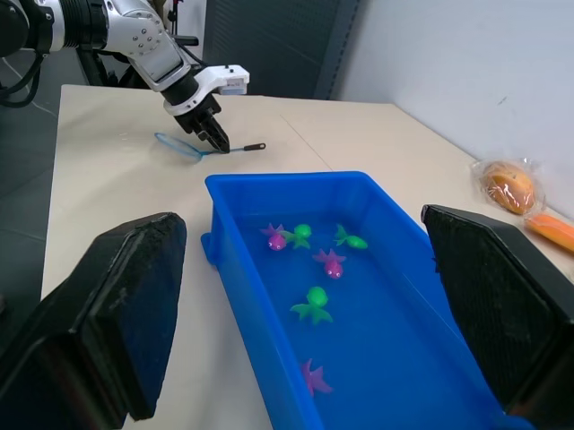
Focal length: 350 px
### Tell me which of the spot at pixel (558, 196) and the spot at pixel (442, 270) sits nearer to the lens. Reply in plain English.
The spot at pixel (442, 270) is nearer the lens.

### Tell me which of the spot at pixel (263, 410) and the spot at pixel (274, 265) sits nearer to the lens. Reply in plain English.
The spot at pixel (263, 410) is nearer the lens.

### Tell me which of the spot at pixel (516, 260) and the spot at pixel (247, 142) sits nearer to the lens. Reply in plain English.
The spot at pixel (516, 260) is nearer the lens.

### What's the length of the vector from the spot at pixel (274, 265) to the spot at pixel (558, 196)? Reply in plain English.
Approximately 59.4 cm.

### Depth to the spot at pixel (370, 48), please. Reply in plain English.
Around 103.1 cm.

